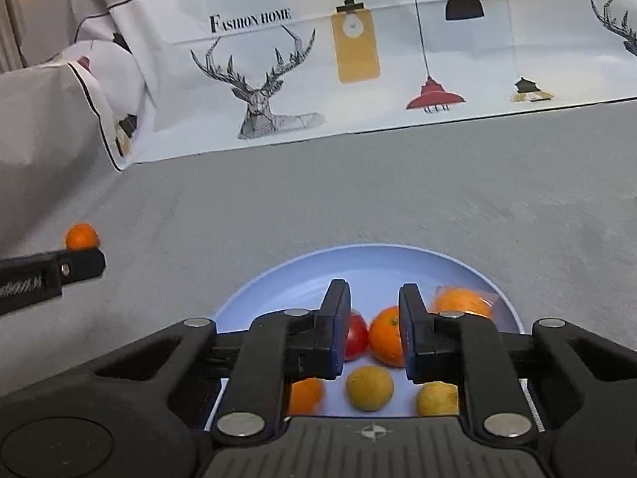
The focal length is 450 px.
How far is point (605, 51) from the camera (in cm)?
62.9
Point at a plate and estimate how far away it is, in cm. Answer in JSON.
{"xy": [374, 268], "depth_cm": 33.0}
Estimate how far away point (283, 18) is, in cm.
64.9
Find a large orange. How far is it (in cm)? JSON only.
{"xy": [384, 329], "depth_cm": 25.8}
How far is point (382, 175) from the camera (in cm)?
47.3
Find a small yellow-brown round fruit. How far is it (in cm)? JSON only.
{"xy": [367, 383], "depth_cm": 23.3}
